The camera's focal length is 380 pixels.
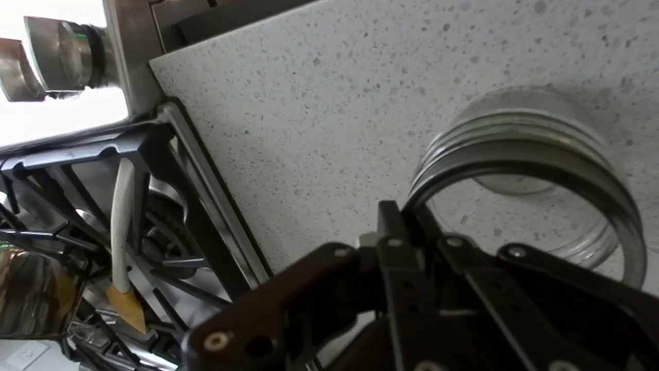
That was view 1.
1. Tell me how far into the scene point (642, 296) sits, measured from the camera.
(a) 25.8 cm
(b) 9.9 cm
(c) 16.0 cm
b
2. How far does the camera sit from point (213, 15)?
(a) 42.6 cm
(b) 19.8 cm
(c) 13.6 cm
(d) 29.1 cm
d
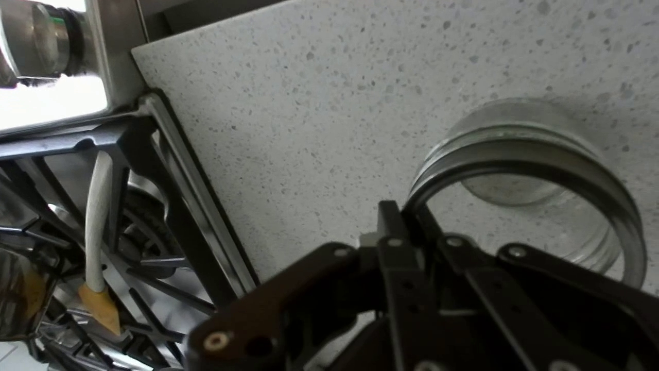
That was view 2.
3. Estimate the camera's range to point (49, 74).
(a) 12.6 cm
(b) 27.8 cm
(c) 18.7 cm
b
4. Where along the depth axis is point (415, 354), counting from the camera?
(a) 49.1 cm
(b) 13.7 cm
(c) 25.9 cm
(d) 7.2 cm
d
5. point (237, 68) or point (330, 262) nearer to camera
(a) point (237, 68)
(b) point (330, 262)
b
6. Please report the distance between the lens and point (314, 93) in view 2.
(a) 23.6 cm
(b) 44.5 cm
a
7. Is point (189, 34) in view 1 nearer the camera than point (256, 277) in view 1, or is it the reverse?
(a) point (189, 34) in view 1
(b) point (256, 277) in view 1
a
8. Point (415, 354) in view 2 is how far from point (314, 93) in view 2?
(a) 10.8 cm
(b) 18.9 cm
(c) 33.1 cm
b
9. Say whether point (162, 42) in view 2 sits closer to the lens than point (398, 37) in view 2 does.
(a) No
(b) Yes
a
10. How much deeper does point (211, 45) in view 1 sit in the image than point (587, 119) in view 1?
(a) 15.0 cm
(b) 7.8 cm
b
